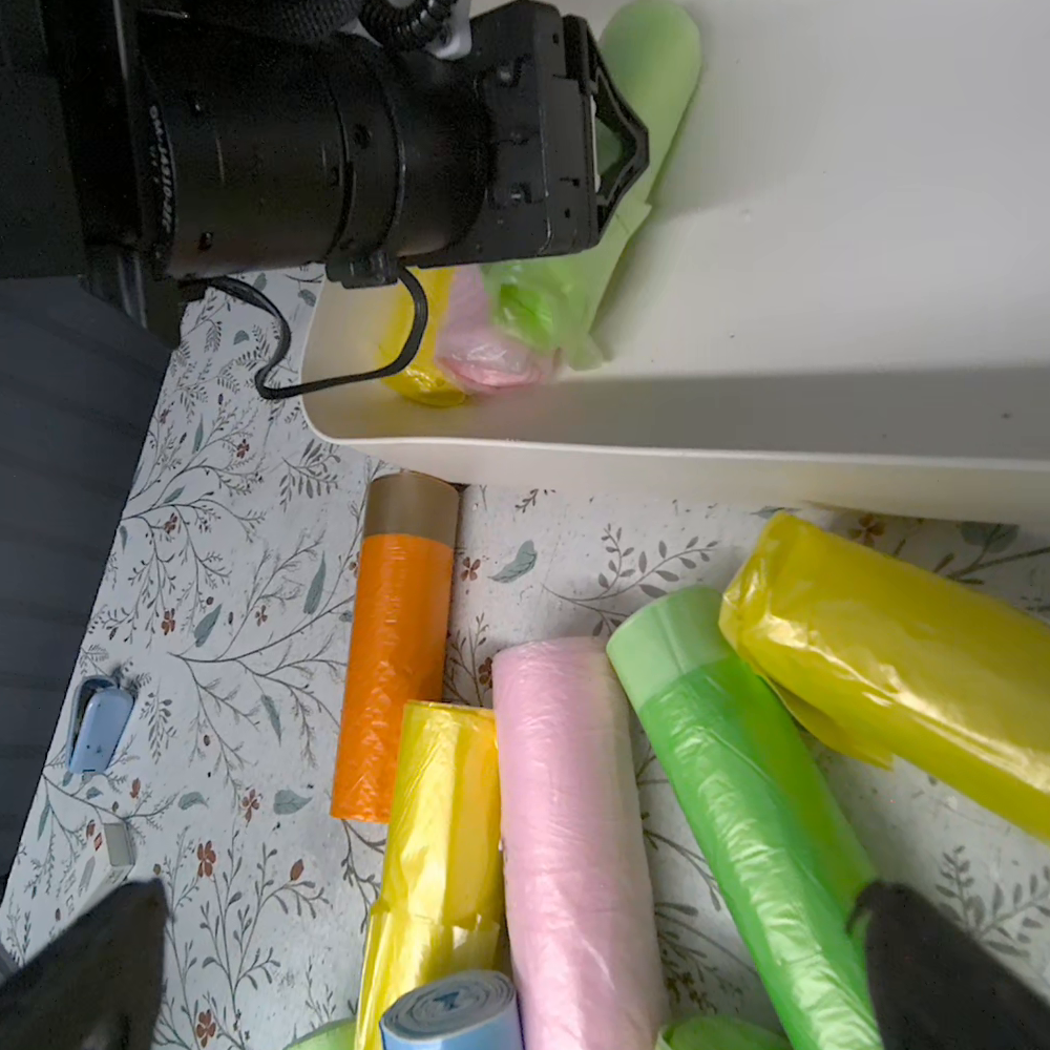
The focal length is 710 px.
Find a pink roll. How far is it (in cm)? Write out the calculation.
Position in the image: (575, 864)
Opposite edges: (506, 887), (646, 869)
Apparent size = √((646 − 506)² + (887 − 869)²) = 141 px
Actual size ≈ 4.7 cm
Distance = focal length × actual size ÷ apparent size = 710 × 4.7 ÷ 141 = 23.7 cm
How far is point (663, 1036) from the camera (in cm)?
20.9
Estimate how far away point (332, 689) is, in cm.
38.5
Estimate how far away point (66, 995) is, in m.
0.076
